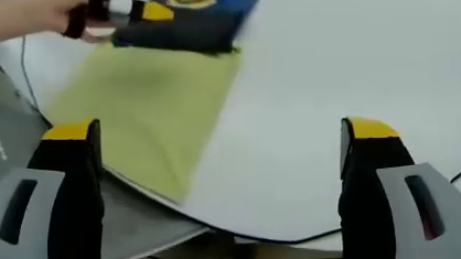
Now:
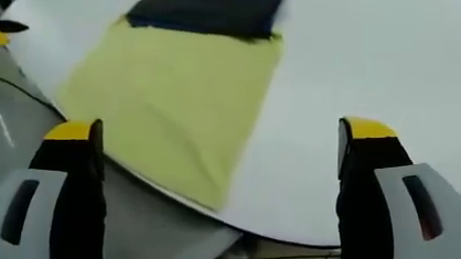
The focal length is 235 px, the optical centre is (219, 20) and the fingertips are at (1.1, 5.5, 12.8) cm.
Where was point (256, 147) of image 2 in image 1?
[214, 147]
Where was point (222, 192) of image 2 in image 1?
[184, 188]
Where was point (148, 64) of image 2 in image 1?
[127, 79]
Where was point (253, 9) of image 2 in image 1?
[217, 26]
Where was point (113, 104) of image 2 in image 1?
[98, 114]
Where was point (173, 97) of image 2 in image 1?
[147, 106]
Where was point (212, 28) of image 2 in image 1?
[182, 45]
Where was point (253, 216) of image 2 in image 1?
[211, 209]
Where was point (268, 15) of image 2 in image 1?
[230, 32]
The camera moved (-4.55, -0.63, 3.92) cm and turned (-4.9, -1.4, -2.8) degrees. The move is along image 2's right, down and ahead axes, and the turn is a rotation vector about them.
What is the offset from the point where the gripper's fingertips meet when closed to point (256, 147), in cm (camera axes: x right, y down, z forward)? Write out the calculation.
In image 1: (214, 147)
Lens distortion: too large to triangulate
Estimated depth ≈ 21.9 cm
Right of the camera ≈ 3.8 cm
Down from the camera ≈ 13.4 cm
Offset = (right, down, depth) - fingertips = (3.8, 13.4, 21.9) - (1.1, 5.5, 12.8) = (2.7, 7.9, 9.1) cm
Between the fingers? no
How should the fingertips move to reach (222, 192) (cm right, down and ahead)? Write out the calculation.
In image 1: (184, 188)
Lens distortion: too large to triangulate
Estimated depth ≈ 18.9 cm
Right of the camera ≈ 0.3 cm
Down from the camera ≈ 17.4 cm
Offset = (right, down, depth) - fingertips = (0.3, 17.4, 18.9) - (1.1, 5.5, 12.8) = (-0.8, 11.9, 6.1) cm
Between the fingers? no
